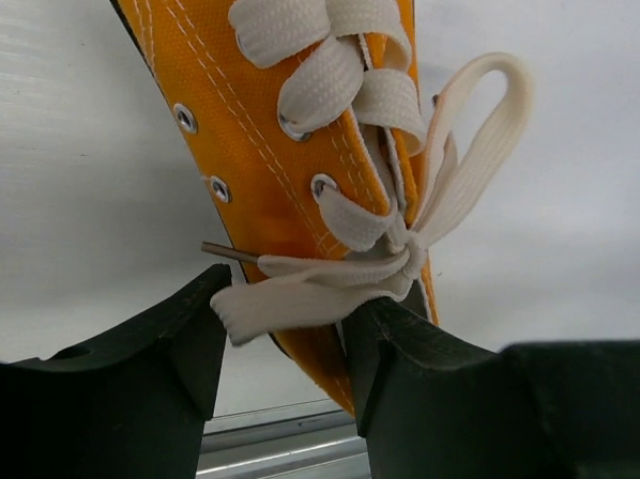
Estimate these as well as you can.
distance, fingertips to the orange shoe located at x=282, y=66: 3.3 inches
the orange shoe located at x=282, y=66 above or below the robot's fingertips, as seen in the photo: above
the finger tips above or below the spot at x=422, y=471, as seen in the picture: above
